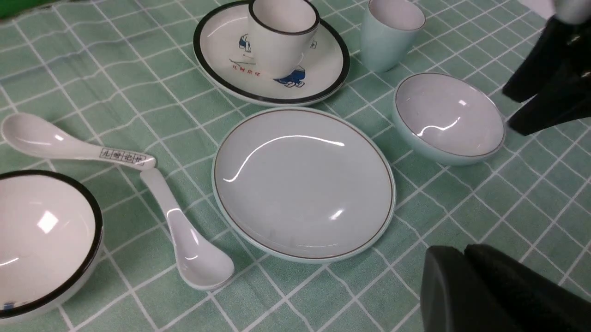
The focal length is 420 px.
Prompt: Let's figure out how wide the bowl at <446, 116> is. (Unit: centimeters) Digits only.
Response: 12.7

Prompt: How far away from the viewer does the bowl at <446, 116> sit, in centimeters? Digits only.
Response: 51.8

